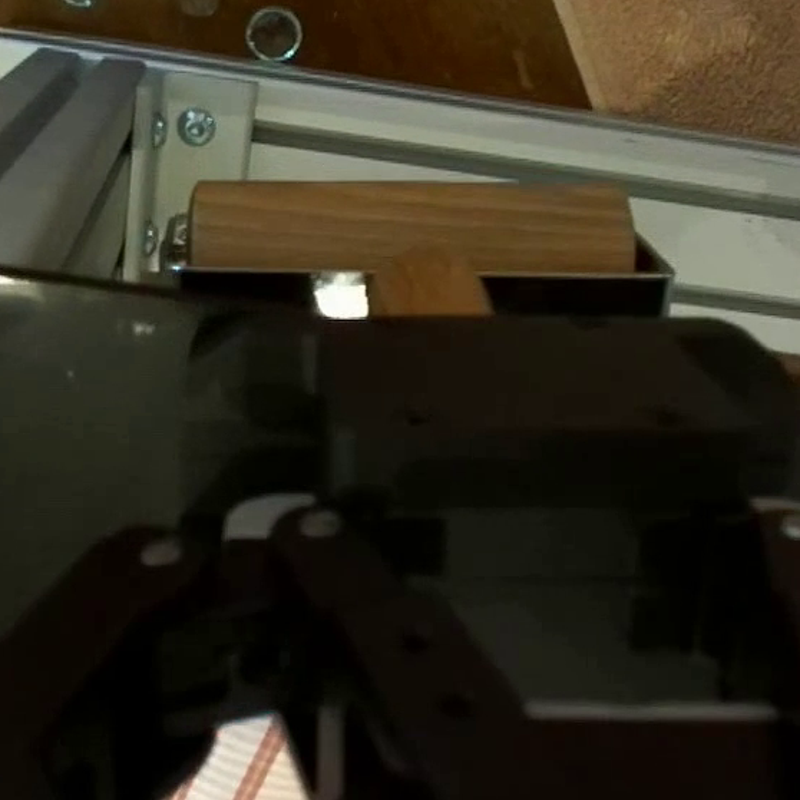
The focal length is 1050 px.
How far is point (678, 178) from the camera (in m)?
0.404
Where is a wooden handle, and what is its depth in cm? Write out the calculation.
Location: (318, 238)
Opposite edges: (191, 225), (632, 230)
Size in the image = sqrt((632 - 191)^2 + (230 - 225)^2) = 441 px
True size ≈ 9.0 cm
Depth = focal length * true size / size in the image = 1050 * 9.0 / 441 = 21.4 cm
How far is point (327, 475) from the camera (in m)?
0.134
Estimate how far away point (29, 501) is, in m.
0.191
